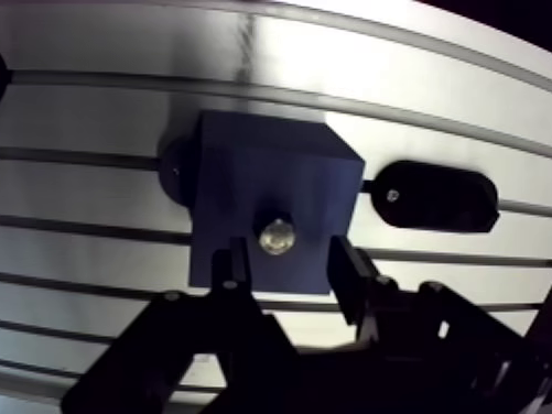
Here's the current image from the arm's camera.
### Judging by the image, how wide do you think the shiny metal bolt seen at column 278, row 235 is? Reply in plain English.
Roughly 0.6 in.

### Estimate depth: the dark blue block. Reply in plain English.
That's 7.1 in.

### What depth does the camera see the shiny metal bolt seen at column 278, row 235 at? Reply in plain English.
Around 7.3 in.

